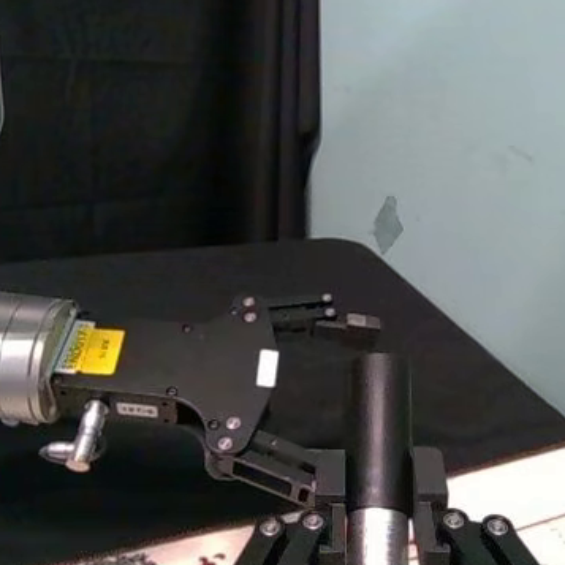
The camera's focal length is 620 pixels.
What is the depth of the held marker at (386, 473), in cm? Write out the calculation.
Real span ≈ 1.6 cm
Edges: (347, 473), (410, 474)
Apparent span = sqrt((410 - 347)^2 + (474 - 473)^2) = 63 px
Depth = focal length * real span / apparent span = 620 * 1.6 / 63 = 15.7 cm
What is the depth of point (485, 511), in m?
0.40
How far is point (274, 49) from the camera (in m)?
0.82
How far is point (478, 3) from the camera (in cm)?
55.9
